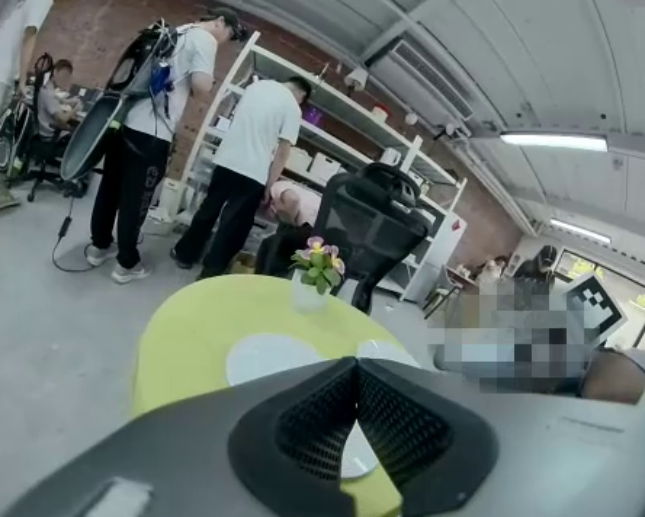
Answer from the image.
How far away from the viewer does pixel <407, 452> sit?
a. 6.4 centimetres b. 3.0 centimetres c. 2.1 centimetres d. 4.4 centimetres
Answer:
a. 6.4 centimetres
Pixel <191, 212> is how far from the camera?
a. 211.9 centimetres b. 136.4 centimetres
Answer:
a. 211.9 centimetres
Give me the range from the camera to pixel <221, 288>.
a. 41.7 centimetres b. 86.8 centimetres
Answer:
a. 41.7 centimetres
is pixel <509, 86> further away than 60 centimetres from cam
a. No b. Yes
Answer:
b. Yes
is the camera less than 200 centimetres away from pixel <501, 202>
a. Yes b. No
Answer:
b. No
